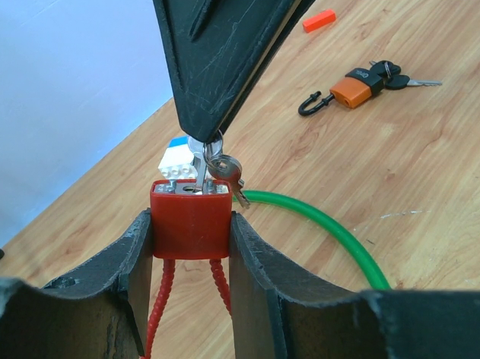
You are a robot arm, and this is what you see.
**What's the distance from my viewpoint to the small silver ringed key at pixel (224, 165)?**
The depth is 13.5 cm.

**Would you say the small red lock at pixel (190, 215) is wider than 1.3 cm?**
yes

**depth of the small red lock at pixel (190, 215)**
13.0 cm from the camera.

